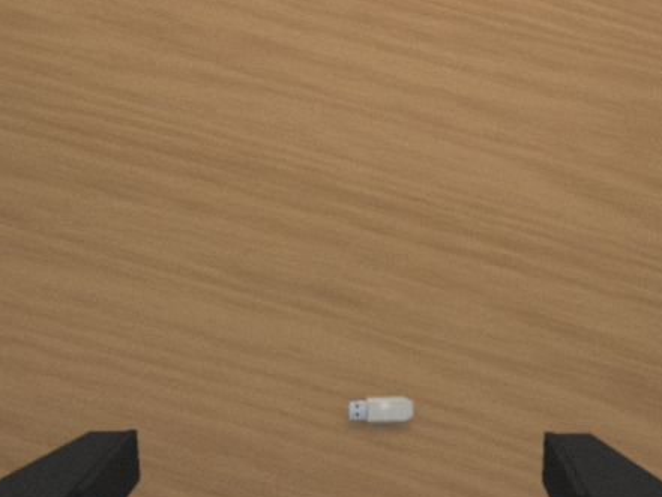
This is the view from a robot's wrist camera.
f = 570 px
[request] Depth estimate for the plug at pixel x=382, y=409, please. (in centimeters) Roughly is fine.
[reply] 38 cm
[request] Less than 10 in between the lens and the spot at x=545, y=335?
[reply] nope
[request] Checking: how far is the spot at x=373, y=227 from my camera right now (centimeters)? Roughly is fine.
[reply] 41 cm
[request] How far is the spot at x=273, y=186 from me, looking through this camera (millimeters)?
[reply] 419 mm
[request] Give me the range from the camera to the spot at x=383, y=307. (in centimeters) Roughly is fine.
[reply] 40 cm
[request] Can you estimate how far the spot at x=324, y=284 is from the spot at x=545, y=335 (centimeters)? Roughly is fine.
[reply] 16 cm
